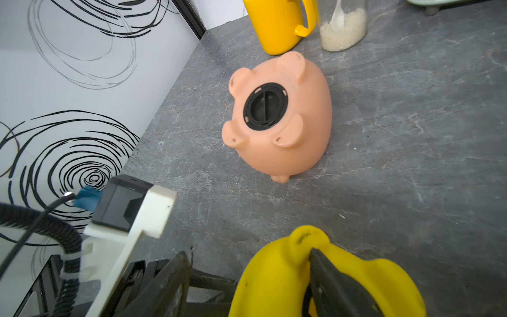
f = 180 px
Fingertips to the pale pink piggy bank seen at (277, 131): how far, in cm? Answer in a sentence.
The gap between the jaw tips and the pale pink piggy bank is about 8.9 cm.

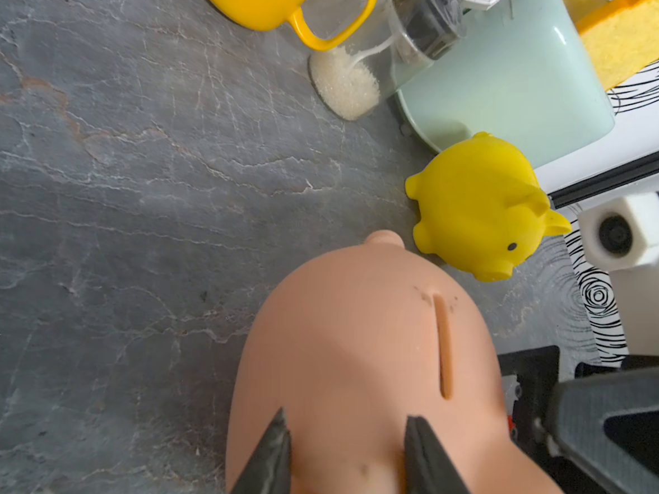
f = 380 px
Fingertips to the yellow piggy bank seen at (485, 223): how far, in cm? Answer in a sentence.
The gap between the jaw tips and the yellow piggy bank seen at (485, 223) is about 23.2 cm.

